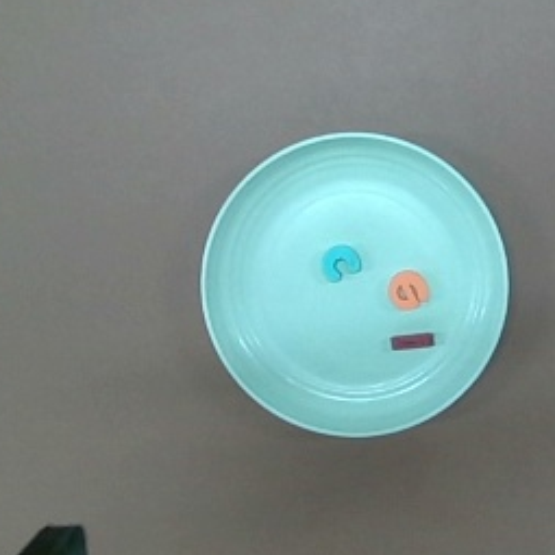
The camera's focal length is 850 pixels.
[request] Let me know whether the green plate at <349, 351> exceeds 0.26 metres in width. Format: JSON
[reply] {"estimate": false}
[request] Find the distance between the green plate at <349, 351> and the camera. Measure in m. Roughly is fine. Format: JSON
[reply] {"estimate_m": 0.56}
